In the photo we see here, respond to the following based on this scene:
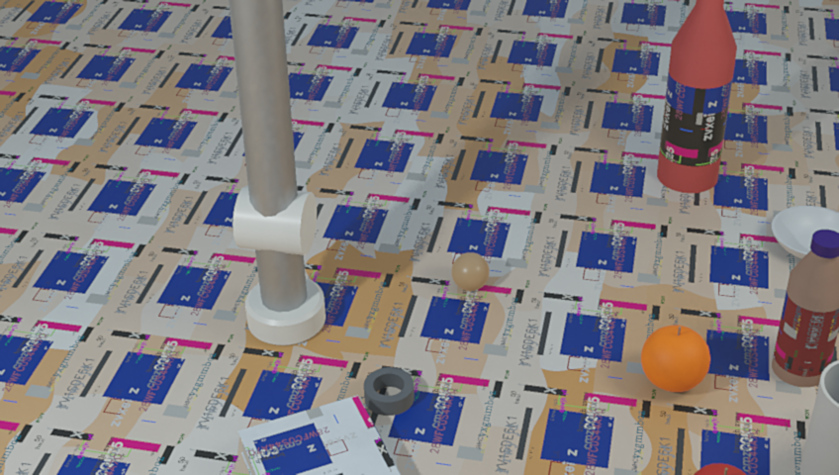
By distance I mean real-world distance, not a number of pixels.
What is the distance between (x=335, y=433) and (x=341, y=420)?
1.9cm

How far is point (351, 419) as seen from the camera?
4.033ft

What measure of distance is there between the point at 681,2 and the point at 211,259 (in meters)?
0.909

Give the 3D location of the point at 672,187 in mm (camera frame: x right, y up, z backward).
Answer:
(315, 62, -1575)

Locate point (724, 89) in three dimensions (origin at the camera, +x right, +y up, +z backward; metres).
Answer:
(0.359, 0.174, -1.490)

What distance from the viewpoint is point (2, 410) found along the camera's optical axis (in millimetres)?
1292

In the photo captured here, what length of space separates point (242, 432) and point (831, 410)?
0.545 metres

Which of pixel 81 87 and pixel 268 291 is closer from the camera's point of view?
pixel 268 291

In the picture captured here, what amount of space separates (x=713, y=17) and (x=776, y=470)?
53.1 centimetres

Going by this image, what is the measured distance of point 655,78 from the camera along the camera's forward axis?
1795 mm

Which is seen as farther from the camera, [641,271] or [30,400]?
[641,271]

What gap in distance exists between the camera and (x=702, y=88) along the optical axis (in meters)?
1.480

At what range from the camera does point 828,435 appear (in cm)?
113.8

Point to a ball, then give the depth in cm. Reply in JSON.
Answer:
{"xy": [470, 271], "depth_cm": 140.1}

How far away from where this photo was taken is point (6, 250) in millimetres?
1505

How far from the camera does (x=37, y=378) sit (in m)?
1.329

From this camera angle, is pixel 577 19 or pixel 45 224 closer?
pixel 45 224

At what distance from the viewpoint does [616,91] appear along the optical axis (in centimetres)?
176.9

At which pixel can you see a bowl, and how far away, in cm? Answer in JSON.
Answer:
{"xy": [801, 227], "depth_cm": 149.9}
